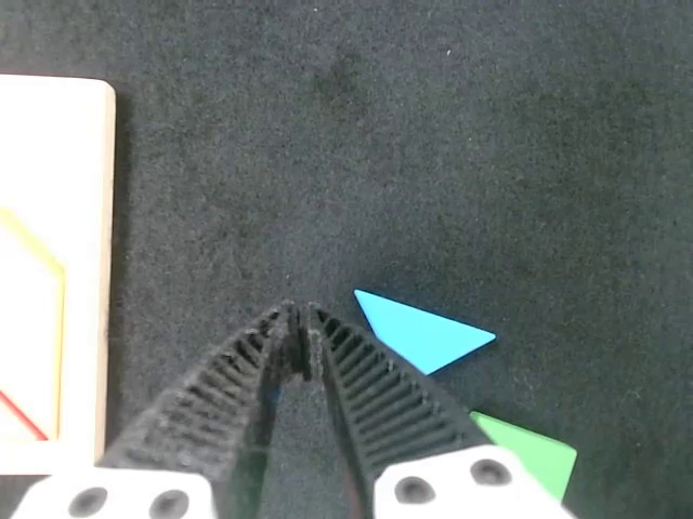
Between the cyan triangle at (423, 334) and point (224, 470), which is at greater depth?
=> the cyan triangle at (423, 334)
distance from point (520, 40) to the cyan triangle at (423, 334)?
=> approx. 10.8 centimetres
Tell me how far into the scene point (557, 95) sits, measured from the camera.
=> approx. 17.3 centimetres
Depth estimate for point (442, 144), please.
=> approx. 16.9 centimetres
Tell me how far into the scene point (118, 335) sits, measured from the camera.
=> approx. 15.8 centimetres
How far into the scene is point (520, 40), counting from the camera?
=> approx. 17.3 centimetres
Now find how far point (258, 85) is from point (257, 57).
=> approx. 1.0 centimetres
